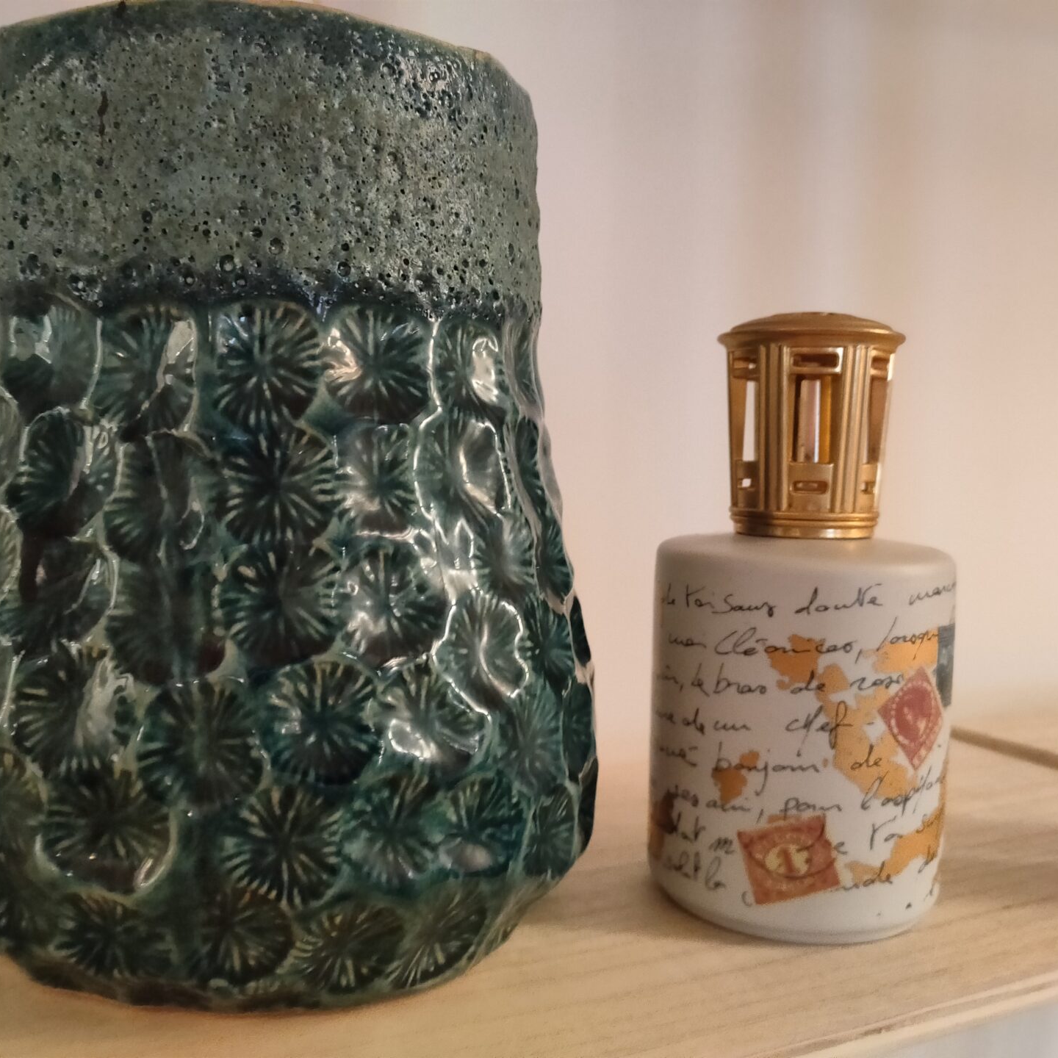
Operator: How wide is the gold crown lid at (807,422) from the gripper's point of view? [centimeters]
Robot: 3.6
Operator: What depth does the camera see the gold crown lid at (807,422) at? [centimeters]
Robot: 35.3
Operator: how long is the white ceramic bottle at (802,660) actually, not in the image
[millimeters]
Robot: 140
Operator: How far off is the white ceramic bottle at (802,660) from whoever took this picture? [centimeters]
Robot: 33.6
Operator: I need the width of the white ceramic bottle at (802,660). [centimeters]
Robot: 6.6
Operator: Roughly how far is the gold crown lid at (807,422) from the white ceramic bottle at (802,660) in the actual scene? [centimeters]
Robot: 5.6
